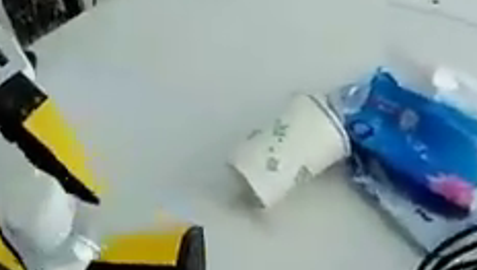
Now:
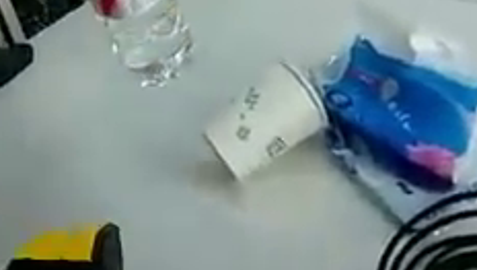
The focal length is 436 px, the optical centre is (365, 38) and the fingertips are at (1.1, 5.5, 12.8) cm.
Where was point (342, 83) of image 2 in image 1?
[362, 112]
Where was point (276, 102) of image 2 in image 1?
[303, 133]
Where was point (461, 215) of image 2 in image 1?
out of view
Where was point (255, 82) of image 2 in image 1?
[281, 114]
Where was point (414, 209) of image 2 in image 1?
[436, 236]
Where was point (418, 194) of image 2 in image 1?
[438, 222]
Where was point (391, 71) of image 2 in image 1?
[411, 103]
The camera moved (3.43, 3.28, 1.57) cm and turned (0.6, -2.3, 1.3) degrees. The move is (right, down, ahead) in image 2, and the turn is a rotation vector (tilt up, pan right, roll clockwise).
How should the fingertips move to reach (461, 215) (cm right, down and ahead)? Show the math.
In image 1: out of view, so can't triangulate
Estimated depth ≈ 26.2 cm
Right of the camera ≈ 6.2 cm
Down from the camera ≈ 11.5 cm
Offset = (right, down, depth) − fingertips = (6.2, 11.5, 26.2) − (1.1, 5.5, 12.8) = (5.1, 6.0, 13.4) cm
Between the fingers? no
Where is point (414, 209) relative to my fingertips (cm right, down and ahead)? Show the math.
In image 1: (436, 236)
Lens distortion: too large to triangulate
Estimated depth ≈ 28.5 cm
Right of the camera ≈ 3.4 cm
Down from the camera ≈ 11.8 cm
Offset = (right, down, depth) − fingertips = (3.4, 11.8, 28.5) − (1.1, 5.5, 12.8) = (2.3, 6.3, 15.7) cm
Between the fingers? no
